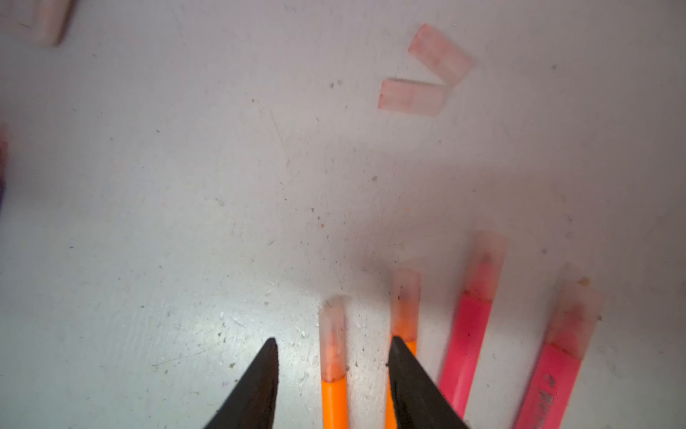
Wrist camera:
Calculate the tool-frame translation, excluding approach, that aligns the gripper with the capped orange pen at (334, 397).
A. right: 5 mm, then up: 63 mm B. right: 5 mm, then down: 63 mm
B. right: 5 mm, then down: 63 mm
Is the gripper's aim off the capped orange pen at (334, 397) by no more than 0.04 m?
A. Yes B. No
B. No
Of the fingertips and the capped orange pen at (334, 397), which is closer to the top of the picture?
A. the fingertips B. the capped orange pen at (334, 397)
A. the fingertips
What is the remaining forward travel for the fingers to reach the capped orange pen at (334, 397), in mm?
17 mm
